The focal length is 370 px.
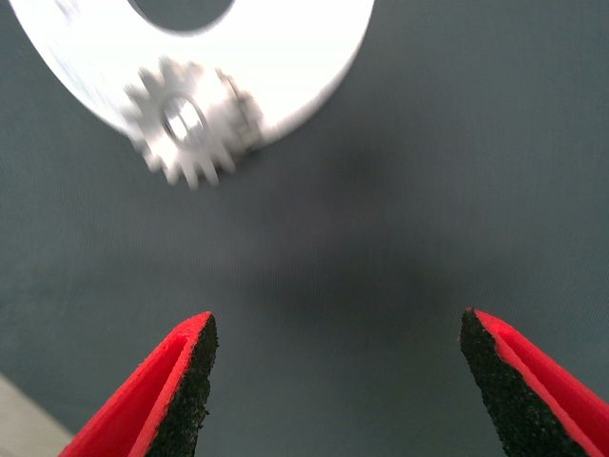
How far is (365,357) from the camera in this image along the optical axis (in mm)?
195

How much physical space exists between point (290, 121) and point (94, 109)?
0.260ft

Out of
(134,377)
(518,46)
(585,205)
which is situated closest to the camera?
(134,377)

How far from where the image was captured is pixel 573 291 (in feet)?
0.563

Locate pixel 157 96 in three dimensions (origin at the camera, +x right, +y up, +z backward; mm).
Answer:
(-58, 54, -142)

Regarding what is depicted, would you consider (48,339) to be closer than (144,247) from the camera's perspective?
No

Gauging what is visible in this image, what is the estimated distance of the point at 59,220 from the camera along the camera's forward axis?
0.579ft

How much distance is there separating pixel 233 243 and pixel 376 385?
0.111 meters

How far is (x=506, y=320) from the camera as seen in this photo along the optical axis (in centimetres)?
18.0

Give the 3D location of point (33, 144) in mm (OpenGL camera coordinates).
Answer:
(-122, 41, -162)

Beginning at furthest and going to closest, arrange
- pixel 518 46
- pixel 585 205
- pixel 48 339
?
pixel 48 339 → pixel 585 205 → pixel 518 46

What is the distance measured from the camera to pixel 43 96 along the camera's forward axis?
0.503 ft

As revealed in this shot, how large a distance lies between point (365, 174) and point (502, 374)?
0.099 metres

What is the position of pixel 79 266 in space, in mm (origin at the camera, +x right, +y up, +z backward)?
(-116, -16, -186)

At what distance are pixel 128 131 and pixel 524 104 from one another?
0.518 ft

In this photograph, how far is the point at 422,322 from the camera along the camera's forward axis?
0.601ft

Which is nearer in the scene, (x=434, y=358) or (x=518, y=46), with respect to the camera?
(x=518, y=46)

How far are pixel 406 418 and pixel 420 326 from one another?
0.212ft

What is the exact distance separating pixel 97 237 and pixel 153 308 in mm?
46

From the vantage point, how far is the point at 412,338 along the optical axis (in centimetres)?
18.7

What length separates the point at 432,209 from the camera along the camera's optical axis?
0.529 feet

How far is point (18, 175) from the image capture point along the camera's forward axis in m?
0.168

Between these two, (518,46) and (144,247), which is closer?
(518,46)
